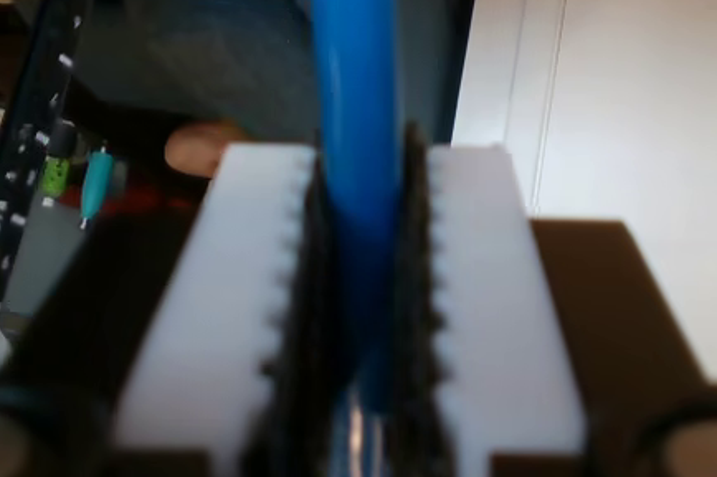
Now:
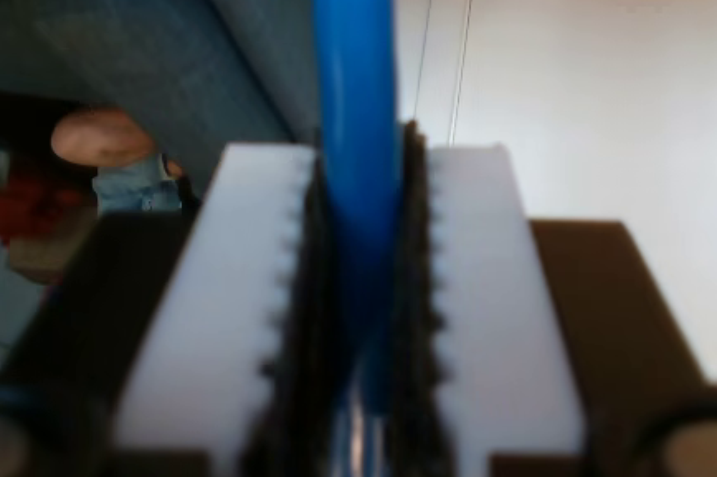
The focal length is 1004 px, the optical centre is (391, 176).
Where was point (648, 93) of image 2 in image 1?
out of view
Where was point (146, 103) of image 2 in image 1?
[247, 116]
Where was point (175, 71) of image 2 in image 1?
[275, 86]
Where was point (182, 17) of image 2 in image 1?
[281, 36]
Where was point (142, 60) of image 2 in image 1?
[244, 76]
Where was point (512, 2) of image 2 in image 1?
[605, 17]
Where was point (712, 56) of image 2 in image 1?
out of view
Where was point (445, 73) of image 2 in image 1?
[537, 87]
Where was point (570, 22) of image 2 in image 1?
[663, 36]
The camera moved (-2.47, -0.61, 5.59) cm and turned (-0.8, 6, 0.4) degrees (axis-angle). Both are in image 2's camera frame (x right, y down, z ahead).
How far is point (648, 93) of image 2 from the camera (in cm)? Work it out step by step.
In image 1: out of view, so can't triangulate
Depth ≈ 178.0 cm
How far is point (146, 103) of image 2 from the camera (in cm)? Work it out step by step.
In image 1: (247, 116)
Lens distortion: small
Without the rotation = (247, 116) rotated by (0.8, -6, -0.4) degrees = (137, 102)
Shift in x = 137 − 146 = -9 px, too small to triangulate
Depth ≈ 120.1 cm
